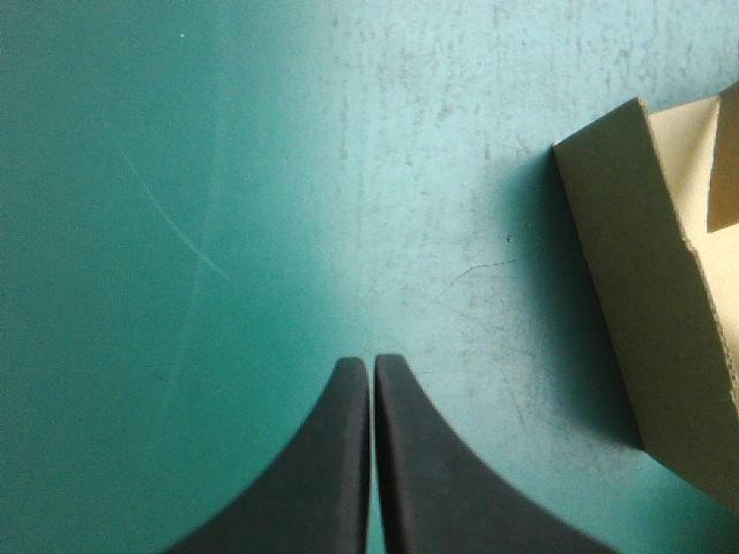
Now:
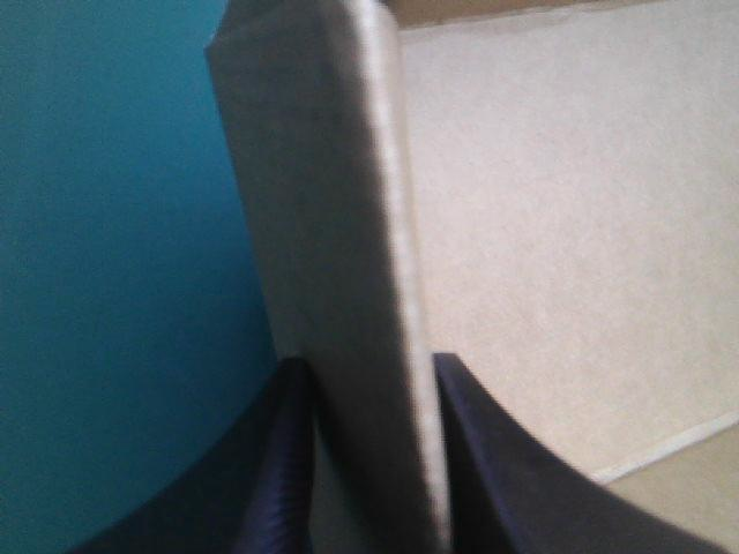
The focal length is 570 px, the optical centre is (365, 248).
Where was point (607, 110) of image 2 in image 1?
out of view
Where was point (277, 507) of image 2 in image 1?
on the gripper
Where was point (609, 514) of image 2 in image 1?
on the gripper
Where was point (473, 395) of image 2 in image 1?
on the gripper
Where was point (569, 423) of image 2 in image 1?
out of view
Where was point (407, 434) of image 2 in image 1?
moved
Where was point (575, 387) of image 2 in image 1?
out of view
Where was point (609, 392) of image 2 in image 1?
out of view
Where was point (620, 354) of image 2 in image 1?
out of view
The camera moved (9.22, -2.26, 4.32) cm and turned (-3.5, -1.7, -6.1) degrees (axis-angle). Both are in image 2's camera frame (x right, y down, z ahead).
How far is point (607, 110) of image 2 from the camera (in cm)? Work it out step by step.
In image 1: out of view, so can't triangulate
Depth ≈ 17.2 cm
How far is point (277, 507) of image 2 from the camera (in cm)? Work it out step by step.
In image 1: it moves with the camera, so can't triangulate
Depth ≈ 7.8 cm
